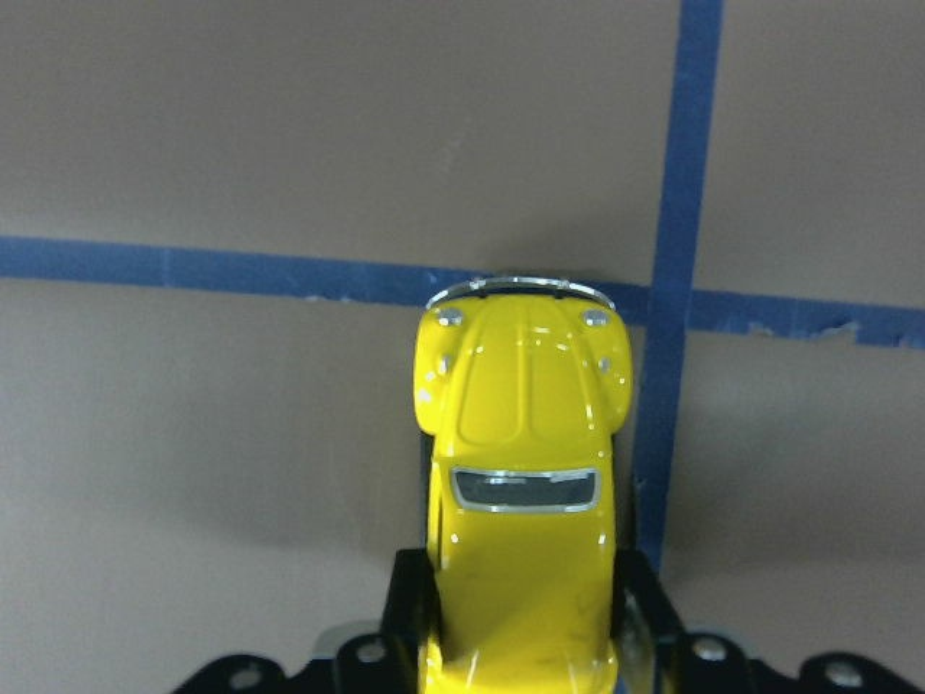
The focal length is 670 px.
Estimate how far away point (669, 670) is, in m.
0.108
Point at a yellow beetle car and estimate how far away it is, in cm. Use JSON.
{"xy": [522, 357], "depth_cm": 13.5}
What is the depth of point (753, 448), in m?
0.168
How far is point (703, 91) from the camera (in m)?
0.158
